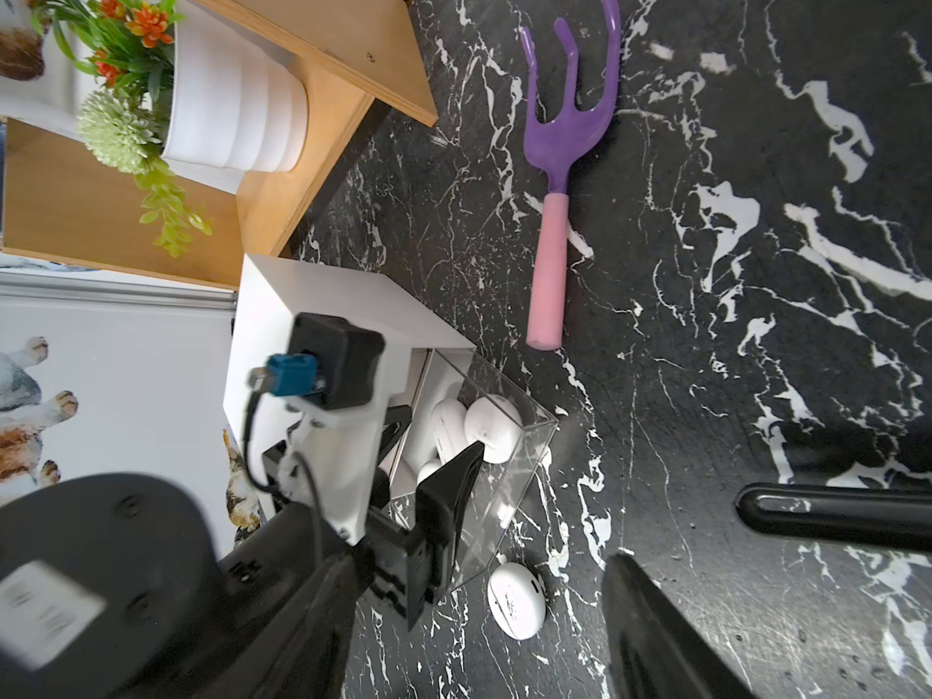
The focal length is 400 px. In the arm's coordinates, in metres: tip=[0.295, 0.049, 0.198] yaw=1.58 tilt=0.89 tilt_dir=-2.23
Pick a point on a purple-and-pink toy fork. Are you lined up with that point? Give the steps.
Purple-and-pink toy fork: at (557, 141)
Spot straight below the gripper: (707, 455)
Offset right in the picture ≈ -0.090 m
Offset up in the picture ≈ 0.199 m
Picture right, in the arm's axes = (cos(yaw), sin(yaw)) = (cos(1.58), sin(1.58)) = (-0.009, 1.000)
Picture up, in the arm's axes = (-sin(yaw), cos(yaw)) = (-1.000, -0.009)
Move = offset right * picture right + offset up * picture up = -0.090 * (-0.009, 1.000) + 0.199 * (-1.000, -0.009) = (-0.198, -0.092) m
Goal = tip + move = (0.295, 0.049) + (-0.198, -0.092) = (0.097, -0.043) m
Length of the move = sqrt((-0.198)^2 + (-0.092)^2) = 0.218 m
Lined up (within 0.02 m)? 0.218 >= 0.02, so no
